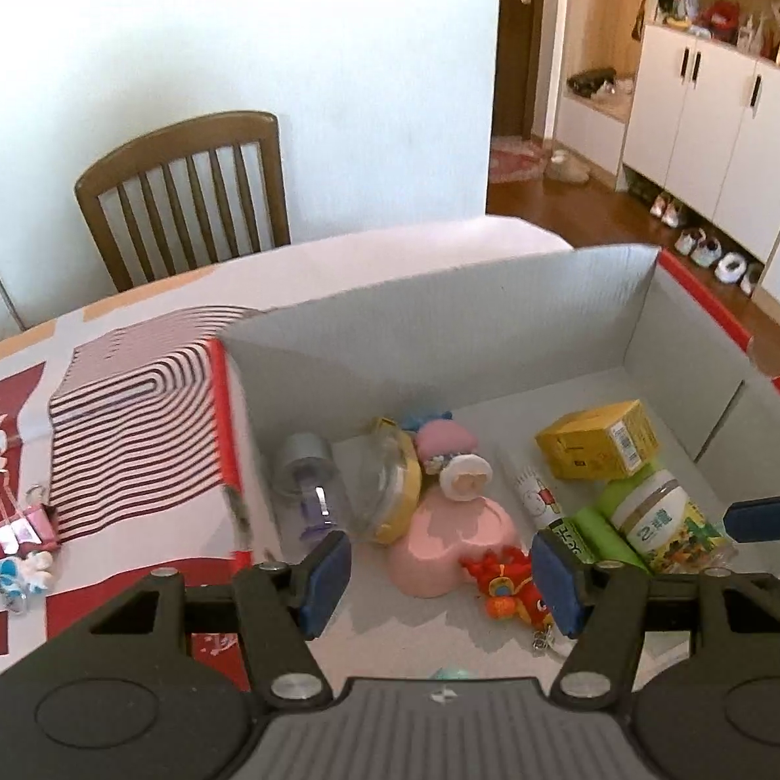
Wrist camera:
Is the yellow carton at (x=609, y=440)'s width under 0.07 meters?
1. Yes
2. No
1. Yes
Say the depth of the yellow carton at (x=609, y=440).
1. 0.471 meters
2. 0.238 meters
3. 0.932 meters
2. 0.238 meters
